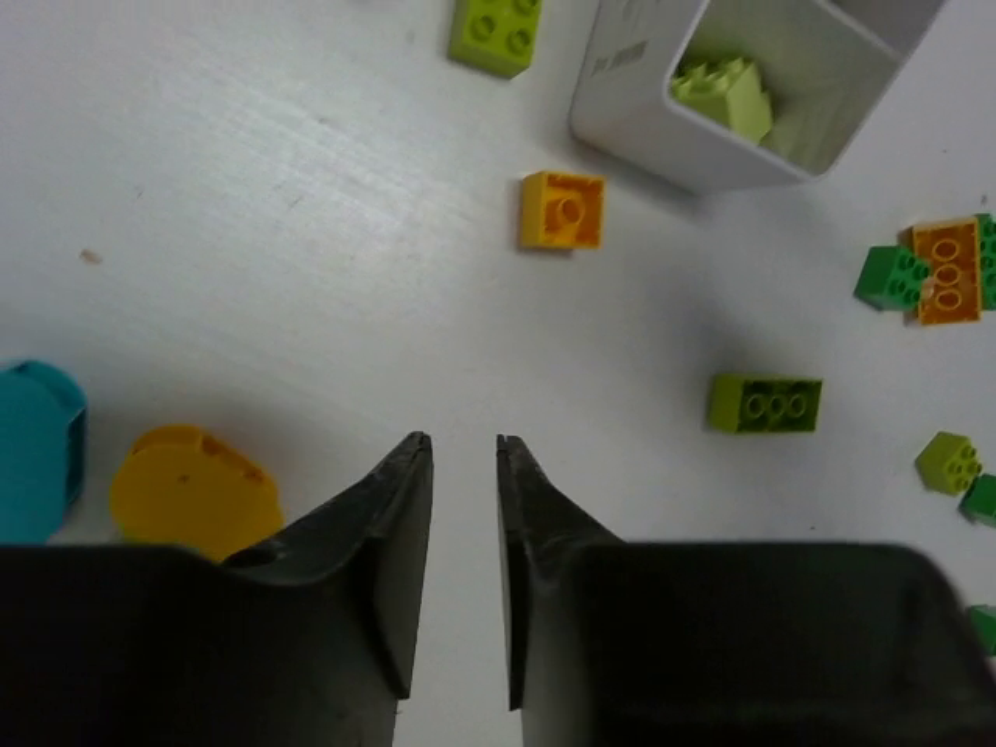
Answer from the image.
Operator: Which side of the orange brick at (950, 245) needs a block so the green brick at (492, 38) can't slide sideways into it, right or left, from the camera's view?
Robot: Left
Operator: Which side of the small lime brick at (950, 466), left or right in the camera view, faces away from the green brick at (492, 38)?
Robot: Right
Operator: A robot must accept the correct claim about distance to the camera. Which does it accept: the green brick at (492, 38) is nearer or the small lime brick at (950, 466) is nearer?
Robot: The green brick is nearer
Operator: Is a right pan the correct fix for the small lime brick at (950, 466) being off-centre?
Robot: Yes
Operator: Suppose scene points in front of the lens get negative z values. Which object's z is the minimum of the two, the small lime brick at (950, 466) or the green brick at (492, 38)?
Robot: The small lime brick
